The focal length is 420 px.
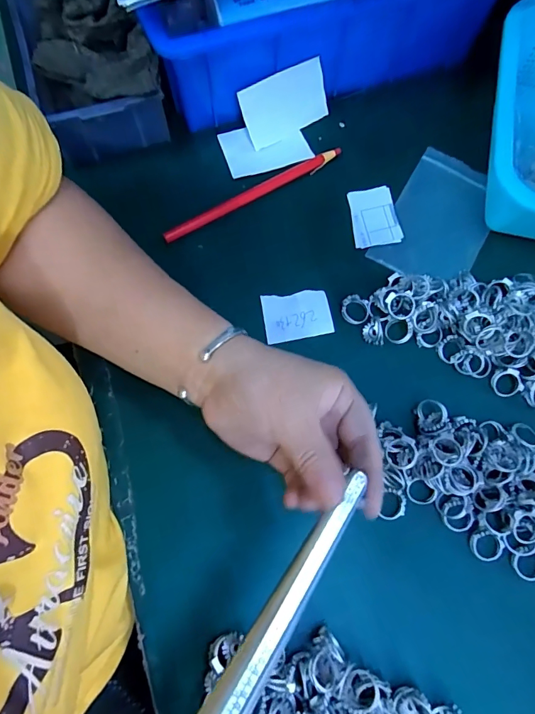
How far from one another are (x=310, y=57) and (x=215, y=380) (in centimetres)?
28.0

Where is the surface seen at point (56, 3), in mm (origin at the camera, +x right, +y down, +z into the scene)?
(-173, -289, 347)

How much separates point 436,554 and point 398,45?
0.41 meters

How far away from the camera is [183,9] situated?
0.34 m

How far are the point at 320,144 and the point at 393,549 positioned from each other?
334 millimetres

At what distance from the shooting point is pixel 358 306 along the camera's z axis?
0.33 metres

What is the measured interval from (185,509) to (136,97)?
11.89 inches

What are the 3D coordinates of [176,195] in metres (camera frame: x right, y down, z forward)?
(-0.077, -0.136, 0.355)

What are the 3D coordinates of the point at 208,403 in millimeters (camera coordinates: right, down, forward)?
(-35, 28, 245)

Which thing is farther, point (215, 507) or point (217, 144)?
point (217, 144)

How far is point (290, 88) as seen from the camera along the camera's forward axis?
0.35 meters

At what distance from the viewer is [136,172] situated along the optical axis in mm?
362

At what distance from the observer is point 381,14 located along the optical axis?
1.051 ft

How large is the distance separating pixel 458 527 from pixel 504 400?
10.2 cm

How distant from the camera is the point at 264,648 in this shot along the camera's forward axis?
188 mm

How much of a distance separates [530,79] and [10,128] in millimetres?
379

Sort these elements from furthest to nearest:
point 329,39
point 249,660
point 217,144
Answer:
point 217,144 → point 329,39 → point 249,660

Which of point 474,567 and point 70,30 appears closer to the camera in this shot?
point 474,567

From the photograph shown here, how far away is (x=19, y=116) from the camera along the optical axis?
205mm

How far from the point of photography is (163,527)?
0.28 m

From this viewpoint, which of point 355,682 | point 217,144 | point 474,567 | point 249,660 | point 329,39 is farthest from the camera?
point 217,144

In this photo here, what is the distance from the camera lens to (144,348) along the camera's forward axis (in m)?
0.25

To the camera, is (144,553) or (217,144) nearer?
(144,553)
